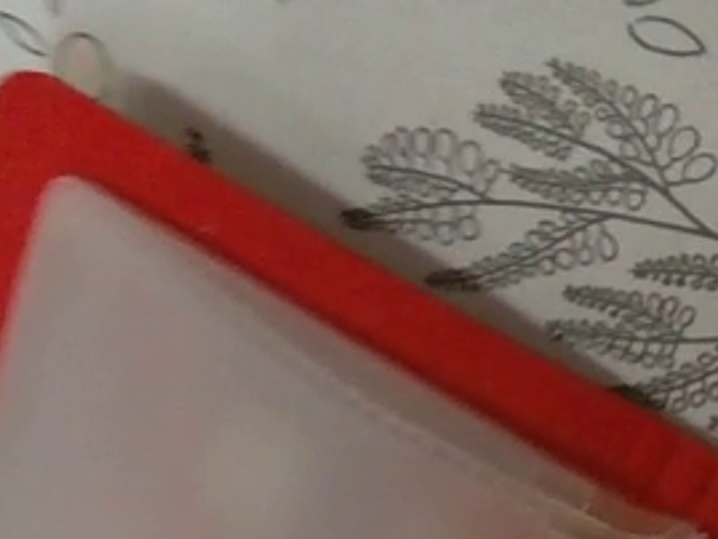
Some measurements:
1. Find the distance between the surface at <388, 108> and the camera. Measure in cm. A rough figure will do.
The picture puts the surface at <388, 108> at a depth of 10 centimetres.
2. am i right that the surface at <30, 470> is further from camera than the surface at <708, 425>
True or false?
True
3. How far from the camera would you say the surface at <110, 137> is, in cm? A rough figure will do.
The estimated depth of the surface at <110, 137> from the camera is 10 centimetres.
